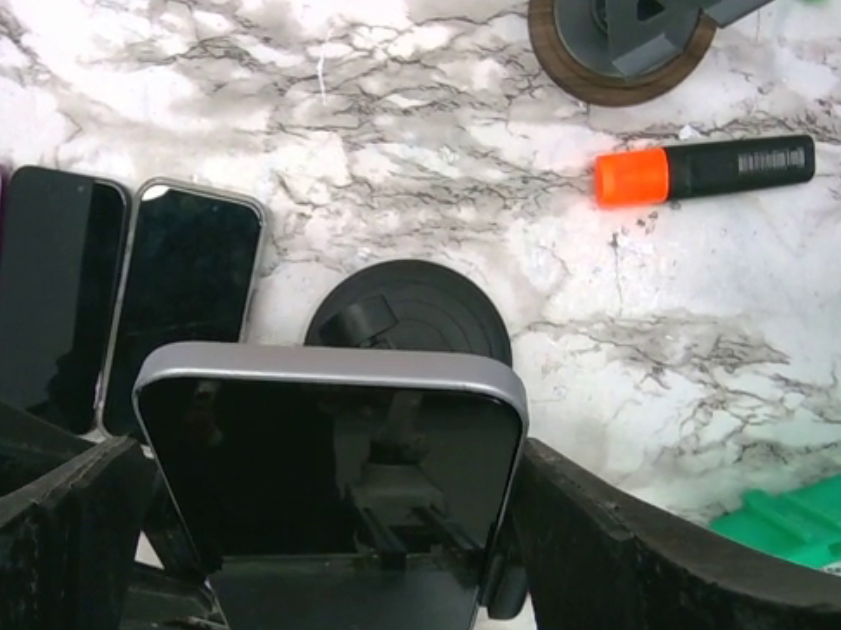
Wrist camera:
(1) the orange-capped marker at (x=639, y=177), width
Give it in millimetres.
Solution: 25 mm
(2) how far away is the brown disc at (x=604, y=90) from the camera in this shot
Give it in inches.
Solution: 13.6 in
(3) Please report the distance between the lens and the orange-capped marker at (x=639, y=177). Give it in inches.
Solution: 13.3 in
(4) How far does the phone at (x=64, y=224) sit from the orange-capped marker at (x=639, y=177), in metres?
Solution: 0.306 m
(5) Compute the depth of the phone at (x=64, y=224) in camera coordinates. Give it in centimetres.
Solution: 37.5 cm
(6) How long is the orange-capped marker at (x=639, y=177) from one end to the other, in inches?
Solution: 4.2 in
